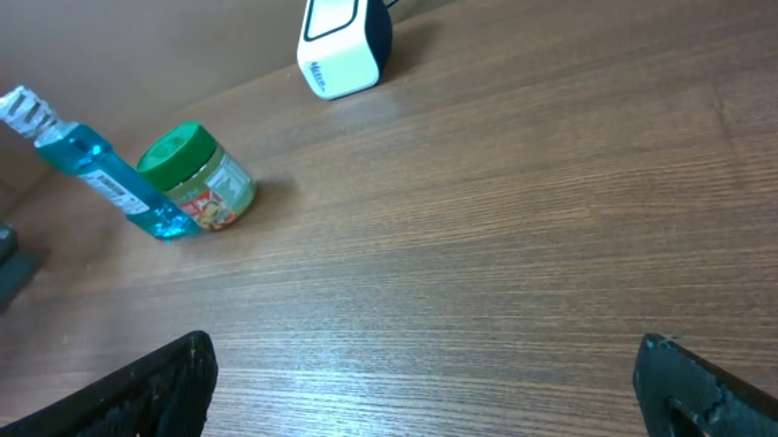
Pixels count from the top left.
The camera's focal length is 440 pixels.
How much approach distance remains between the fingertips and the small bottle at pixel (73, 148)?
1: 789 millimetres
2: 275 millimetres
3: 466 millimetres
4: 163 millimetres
2
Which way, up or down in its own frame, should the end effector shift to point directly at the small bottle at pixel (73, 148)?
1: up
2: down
2
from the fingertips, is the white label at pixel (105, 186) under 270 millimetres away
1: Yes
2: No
2
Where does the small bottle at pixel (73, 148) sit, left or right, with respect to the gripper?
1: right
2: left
2
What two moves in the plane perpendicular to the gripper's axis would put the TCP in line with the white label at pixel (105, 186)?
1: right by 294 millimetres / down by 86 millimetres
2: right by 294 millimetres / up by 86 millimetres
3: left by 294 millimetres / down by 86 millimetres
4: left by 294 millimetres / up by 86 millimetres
3
